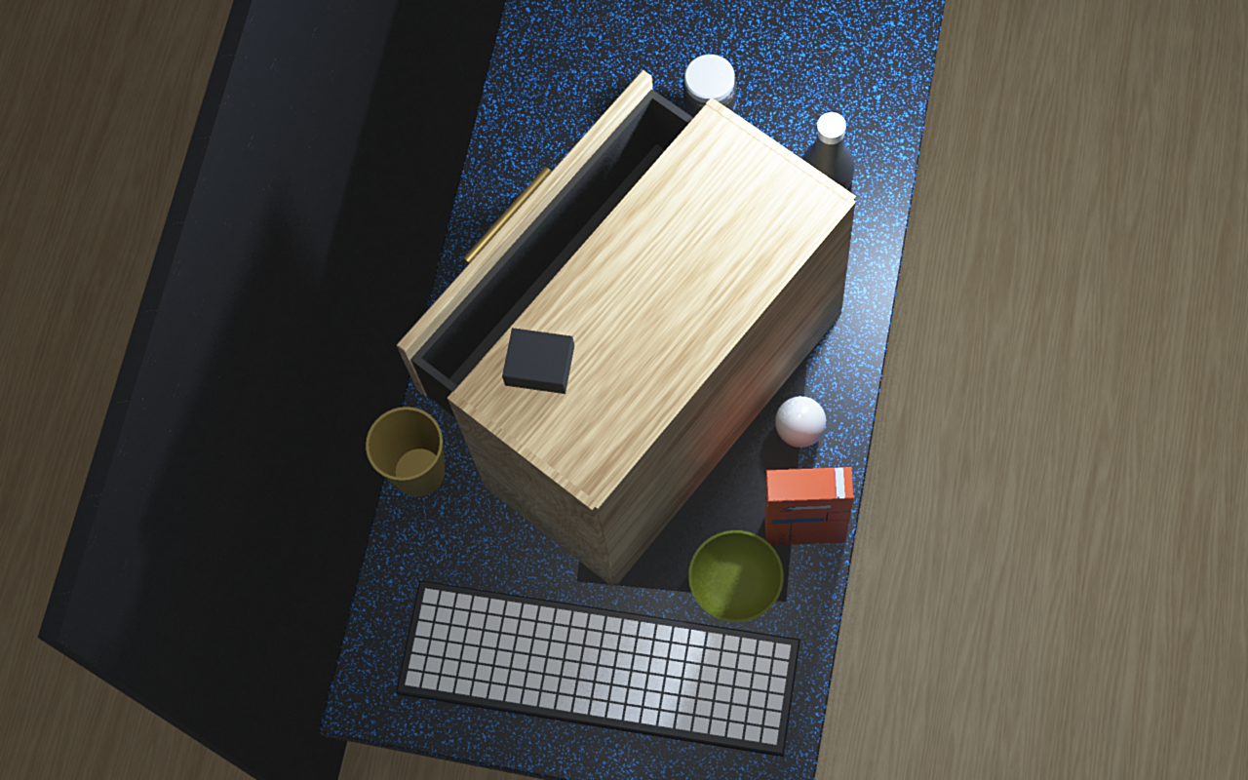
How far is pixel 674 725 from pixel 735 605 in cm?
15.2

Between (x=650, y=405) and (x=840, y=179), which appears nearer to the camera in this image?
(x=650, y=405)

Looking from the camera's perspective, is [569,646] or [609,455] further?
[569,646]

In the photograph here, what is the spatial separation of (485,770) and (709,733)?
39.96 inches

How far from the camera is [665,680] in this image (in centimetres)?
213.2

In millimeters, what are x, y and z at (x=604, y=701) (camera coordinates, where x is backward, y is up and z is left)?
(-2127, -343, 21)

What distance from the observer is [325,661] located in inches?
112.26

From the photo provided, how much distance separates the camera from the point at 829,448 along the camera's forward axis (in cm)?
222.7

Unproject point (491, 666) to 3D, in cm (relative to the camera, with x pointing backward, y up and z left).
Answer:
(-214.8, -30.7, 14.7)

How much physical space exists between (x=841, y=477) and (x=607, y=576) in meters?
0.297

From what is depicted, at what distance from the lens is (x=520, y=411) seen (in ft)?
6.363

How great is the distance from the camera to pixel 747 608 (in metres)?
2.158

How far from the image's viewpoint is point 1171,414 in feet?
10.442

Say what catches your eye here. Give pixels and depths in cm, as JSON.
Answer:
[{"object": "ball", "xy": [800, 421], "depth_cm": 217.9}, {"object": "box", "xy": [808, 505], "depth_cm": 204.5}]

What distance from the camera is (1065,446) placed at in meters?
3.175

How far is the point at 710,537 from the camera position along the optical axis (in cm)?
216.8

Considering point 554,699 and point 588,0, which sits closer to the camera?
point 554,699

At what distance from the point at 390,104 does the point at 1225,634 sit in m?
1.540
